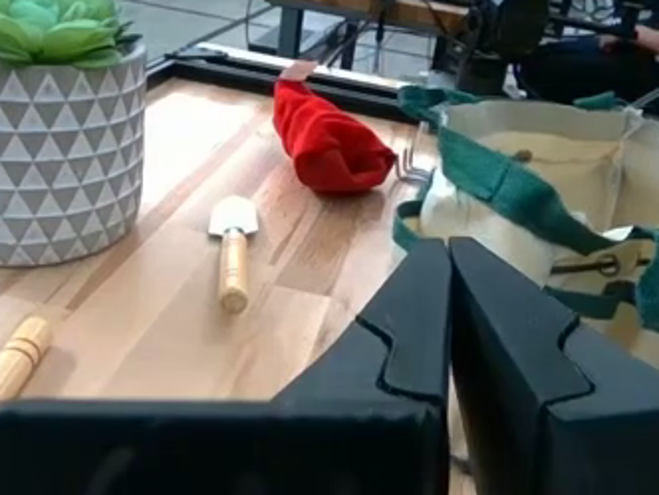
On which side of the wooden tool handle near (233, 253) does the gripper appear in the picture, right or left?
right

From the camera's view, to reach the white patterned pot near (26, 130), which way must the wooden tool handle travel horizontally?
left

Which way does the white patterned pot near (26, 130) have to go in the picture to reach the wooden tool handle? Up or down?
down

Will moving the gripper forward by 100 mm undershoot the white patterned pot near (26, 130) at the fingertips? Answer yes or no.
Yes.

